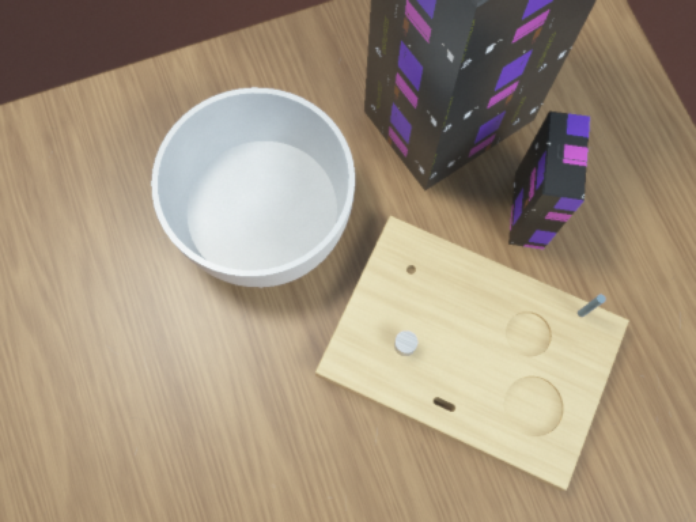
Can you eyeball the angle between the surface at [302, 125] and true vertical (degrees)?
7
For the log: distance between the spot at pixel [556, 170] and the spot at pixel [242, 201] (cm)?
17.2
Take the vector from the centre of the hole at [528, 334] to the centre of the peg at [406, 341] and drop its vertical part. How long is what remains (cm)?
6.4
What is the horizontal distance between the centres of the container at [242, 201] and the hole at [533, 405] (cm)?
17.8
